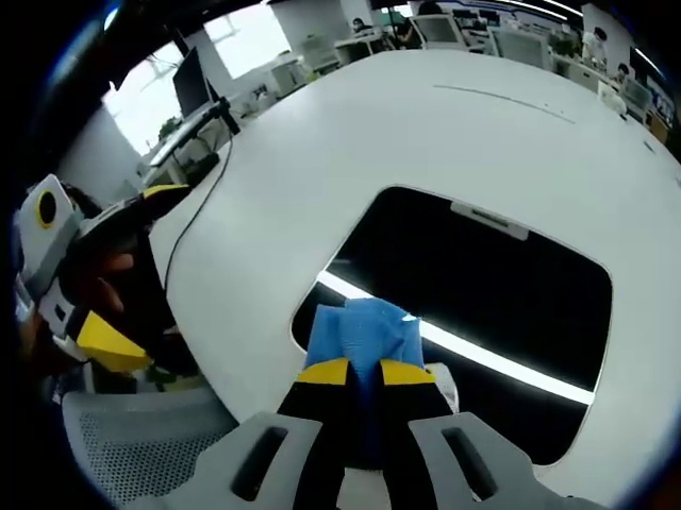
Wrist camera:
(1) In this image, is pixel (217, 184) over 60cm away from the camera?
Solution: No.
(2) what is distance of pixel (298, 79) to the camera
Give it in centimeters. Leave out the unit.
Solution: 311.7
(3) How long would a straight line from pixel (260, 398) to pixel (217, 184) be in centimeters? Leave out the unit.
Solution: 36.6
